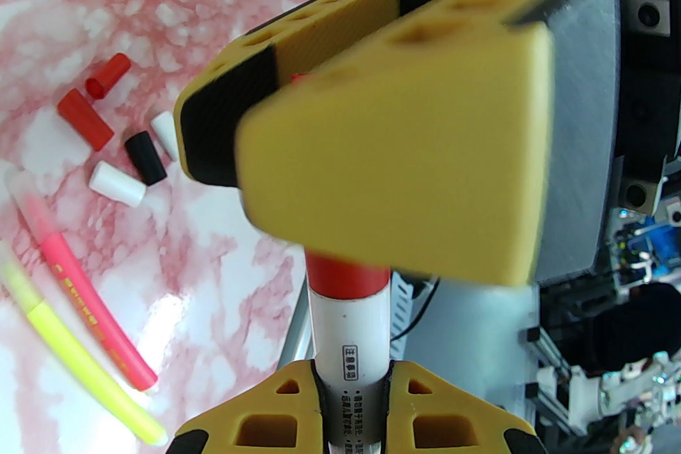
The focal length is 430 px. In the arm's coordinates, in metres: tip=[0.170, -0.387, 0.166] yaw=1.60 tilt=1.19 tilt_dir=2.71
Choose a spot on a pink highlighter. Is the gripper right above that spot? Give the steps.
Pink highlighter: at (57, 252)
Where the gripper would land: (108, 358)
Error right in the picture ≈ -0.038 m
Error up in the picture ≈ 0.045 m
Picture right, in the arm's axes = (cos(yaw), sin(yaw)) = (cos(1.60), sin(1.60)) = (-0.029, 1.000)
Picture up, in the arm's axes = (-sin(yaw), cos(yaw)) = (-1.000, -0.029)
Move = error right * picture right + error up * picture up = -0.038 * (-0.029, 1.000) + 0.045 * (-1.000, -0.029) = (-0.044, -0.039) m
Goal = tip + move = (0.170, -0.387) + (-0.044, -0.039) = (0.126, -0.426) m
Length of the move = sqrt((-0.044)^2 + (-0.039)^2) = 0.059 m
Lined up (within 0.02 m)? 0.059 >= 0.02, so no
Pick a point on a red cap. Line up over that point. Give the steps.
Red cap: at (74, 107)
Where the gripper would land: (108, 358)
Error right in the picture ≈ -0.051 m
Error up in the picture ≈ 0.125 m
Picture right, in the arm's axes = (cos(yaw), sin(yaw)) = (cos(1.60), sin(1.60)) = (-0.029, 1.000)
Picture up, in the arm's axes = (-sin(yaw), cos(yaw)) = (-1.000, -0.029)
Move = error right * picture right + error up * picture up = -0.051 * (-0.029, 1.000) + 0.125 * (-1.000, -0.029) = (-0.124, -0.055) m
Goal = tip + move = (0.170, -0.387) + (-0.124, -0.055) = (0.046, -0.442) m
Length of the move = sqrt((-0.124)^2 + (-0.055)^2) = 0.136 m
Lined up before the move (within 0.02 m)? 0.136 >= 0.02, so no
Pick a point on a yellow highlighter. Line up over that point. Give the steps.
Yellow highlighter: at (0, 257)
Where the gripper would land: (108, 358)
Error right in the picture ≈ -0.068 m
Error up in the picture ≈ 0.033 m
Picture right, in the arm's axes = (cos(yaw), sin(yaw)) = (cos(1.60), sin(1.60)) = (-0.029, 1.000)
Picture up, in the arm's axes = (-sin(yaw), cos(yaw)) = (-1.000, -0.029)
Move = error right * picture right + error up * picture up = -0.068 * (-0.029, 1.000) + 0.033 * (-1.000, -0.029) = (-0.031, -0.069) m
Goal = tip + move = (0.170, -0.387) + (-0.031, -0.069) = (0.139, -0.456) m
Length of the move = sqrt((-0.031)^2 + (-0.069)^2) = 0.076 m
Lined up before the move (within 0.02 m)? 0.076 >= 0.02, so no
